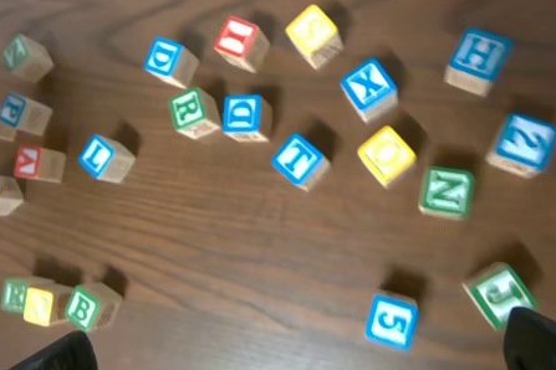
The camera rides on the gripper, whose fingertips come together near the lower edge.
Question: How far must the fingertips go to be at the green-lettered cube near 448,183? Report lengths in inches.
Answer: 8.4

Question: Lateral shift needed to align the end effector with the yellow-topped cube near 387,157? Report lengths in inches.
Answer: right: 2.8

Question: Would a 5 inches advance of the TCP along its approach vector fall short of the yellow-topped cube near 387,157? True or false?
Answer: true

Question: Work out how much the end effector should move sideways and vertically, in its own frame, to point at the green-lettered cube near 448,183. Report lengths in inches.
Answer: right: 4.3 / down: 1.1

